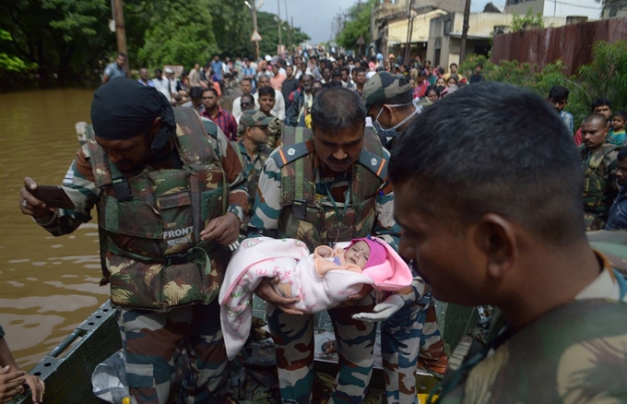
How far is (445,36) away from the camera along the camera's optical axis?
83.0 feet

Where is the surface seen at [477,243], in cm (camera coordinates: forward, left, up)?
(83, -31, -8)

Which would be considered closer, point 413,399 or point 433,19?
point 413,399

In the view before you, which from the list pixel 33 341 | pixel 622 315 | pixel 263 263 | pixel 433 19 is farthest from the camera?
pixel 433 19

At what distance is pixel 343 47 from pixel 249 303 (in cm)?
7946

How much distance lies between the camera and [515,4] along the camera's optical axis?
27.6 meters

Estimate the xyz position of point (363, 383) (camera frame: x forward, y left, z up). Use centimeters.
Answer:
(242, -27, -99)

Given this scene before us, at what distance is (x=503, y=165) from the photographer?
0.79 metres

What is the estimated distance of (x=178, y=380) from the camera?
9.07 ft

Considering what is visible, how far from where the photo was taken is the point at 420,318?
2645 mm

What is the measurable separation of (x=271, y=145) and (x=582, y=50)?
32.2 feet

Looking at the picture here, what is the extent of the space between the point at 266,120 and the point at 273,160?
244 centimetres

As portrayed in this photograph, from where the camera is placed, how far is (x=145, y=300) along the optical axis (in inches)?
88.0

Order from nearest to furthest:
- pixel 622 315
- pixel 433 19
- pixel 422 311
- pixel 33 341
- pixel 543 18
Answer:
pixel 622 315, pixel 422 311, pixel 33 341, pixel 543 18, pixel 433 19

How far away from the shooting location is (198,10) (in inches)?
1110

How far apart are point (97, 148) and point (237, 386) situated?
171 cm

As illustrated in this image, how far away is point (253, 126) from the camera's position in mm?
4578

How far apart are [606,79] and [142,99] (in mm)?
8784

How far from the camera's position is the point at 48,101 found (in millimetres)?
17953

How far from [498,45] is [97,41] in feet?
67.9

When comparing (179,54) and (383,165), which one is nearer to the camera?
(383,165)

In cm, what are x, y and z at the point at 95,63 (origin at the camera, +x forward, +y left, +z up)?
(2798, 1373, 874)
